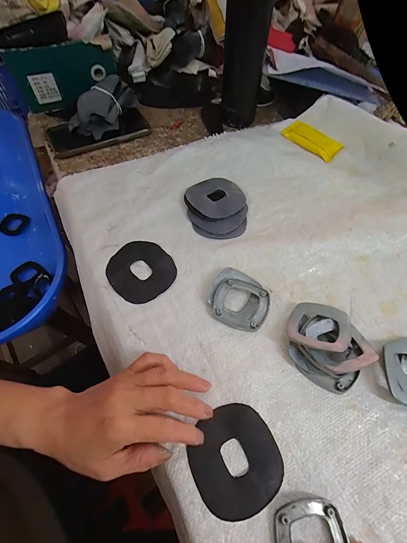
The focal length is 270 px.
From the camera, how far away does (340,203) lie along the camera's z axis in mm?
411

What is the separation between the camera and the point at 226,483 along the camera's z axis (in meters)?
0.235

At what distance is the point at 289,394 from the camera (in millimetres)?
274

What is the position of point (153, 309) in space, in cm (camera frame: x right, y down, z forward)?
(-5.7, 4.4, 31.3)

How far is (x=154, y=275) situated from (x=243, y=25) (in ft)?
1.337

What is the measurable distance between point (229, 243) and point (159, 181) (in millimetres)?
155

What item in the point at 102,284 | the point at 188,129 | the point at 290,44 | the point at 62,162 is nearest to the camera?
the point at 102,284

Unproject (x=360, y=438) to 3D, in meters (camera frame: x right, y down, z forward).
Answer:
(0.148, 0.158, 0.256)

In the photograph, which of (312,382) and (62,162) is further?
(62,162)

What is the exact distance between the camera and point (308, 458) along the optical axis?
9.70 inches

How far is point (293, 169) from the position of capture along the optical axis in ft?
1.482

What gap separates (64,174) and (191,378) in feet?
1.201

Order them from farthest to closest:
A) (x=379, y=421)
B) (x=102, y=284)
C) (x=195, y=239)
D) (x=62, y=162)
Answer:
(x=62, y=162), (x=195, y=239), (x=102, y=284), (x=379, y=421)

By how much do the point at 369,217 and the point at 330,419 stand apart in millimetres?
275

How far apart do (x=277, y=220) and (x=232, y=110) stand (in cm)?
23.1

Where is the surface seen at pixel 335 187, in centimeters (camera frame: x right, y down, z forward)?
(20.9, -13.3, 43.2)

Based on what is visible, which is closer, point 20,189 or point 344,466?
point 344,466

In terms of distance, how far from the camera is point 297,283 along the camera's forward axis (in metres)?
0.340

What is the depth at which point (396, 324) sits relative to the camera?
317 mm

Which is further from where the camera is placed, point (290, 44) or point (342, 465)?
point (290, 44)

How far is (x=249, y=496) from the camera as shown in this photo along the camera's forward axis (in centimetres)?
23.1

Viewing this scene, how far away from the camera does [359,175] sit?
1.468 ft

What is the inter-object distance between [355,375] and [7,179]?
860 mm
